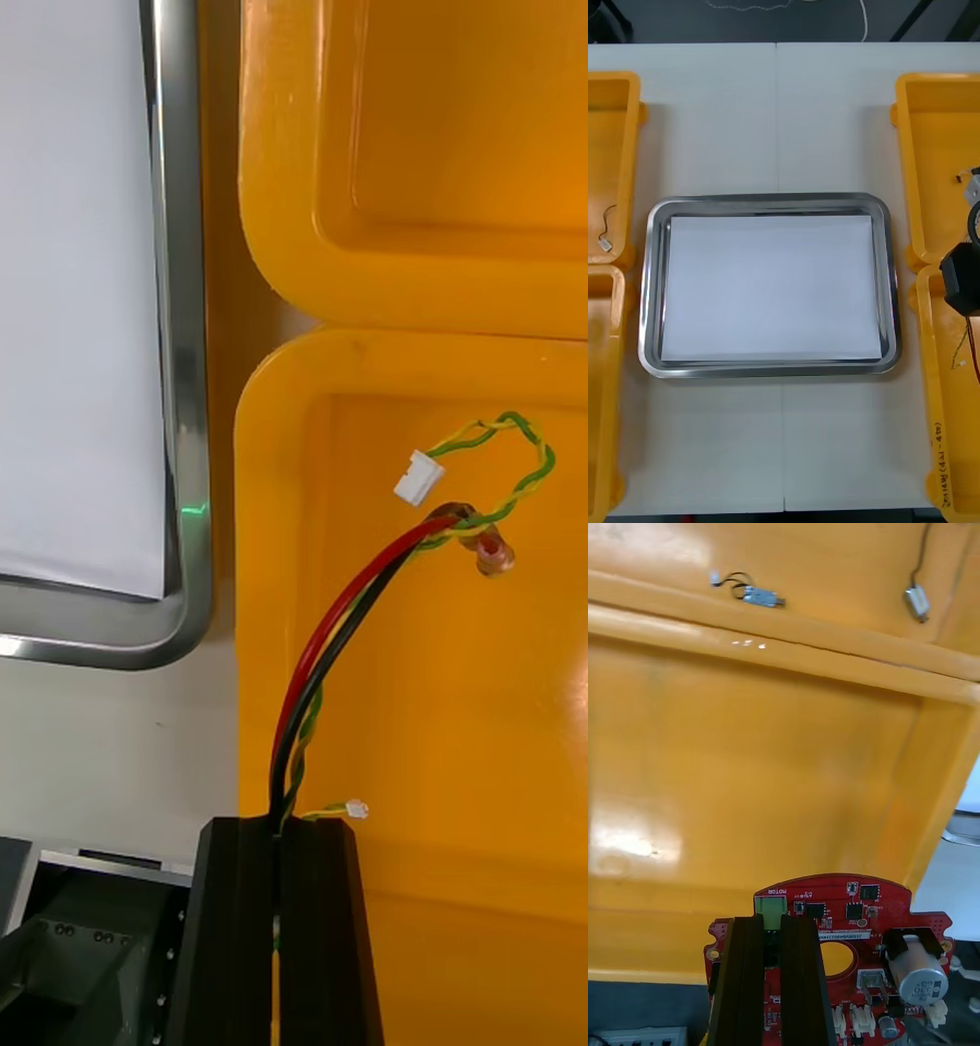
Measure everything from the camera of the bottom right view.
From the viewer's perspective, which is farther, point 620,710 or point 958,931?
point 958,931

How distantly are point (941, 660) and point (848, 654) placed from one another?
0.060 metres

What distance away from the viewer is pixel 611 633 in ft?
0.592

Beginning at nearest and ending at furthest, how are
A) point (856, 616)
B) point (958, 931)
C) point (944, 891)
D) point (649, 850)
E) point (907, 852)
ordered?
point (856, 616), point (907, 852), point (649, 850), point (944, 891), point (958, 931)

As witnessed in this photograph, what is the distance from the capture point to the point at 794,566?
0.228 metres

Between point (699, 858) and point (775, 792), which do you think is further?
point (699, 858)

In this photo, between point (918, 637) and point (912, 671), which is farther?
point (918, 637)

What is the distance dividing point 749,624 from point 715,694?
0.084m

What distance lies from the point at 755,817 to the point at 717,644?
166 mm

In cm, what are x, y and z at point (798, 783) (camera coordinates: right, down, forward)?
(2.0, 0.6, 29.4)

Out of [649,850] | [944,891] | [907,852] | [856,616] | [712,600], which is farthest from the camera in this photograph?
[944,891]

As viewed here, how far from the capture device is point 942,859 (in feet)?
1.146

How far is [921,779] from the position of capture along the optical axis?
264 millimetres

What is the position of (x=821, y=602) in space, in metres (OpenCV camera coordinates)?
(0.034, -0.131, 0.239)

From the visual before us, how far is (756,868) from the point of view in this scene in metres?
0.327

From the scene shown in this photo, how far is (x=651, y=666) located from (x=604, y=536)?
0.085 meters

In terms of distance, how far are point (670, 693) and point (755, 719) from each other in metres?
0.070

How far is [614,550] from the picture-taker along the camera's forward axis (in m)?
0.216

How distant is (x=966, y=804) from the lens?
318 mm

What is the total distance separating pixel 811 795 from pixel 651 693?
16.3 centimetres

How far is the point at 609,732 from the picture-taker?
26.2cm

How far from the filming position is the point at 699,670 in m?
0.249

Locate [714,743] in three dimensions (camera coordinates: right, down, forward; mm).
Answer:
(-53, -28, 273)
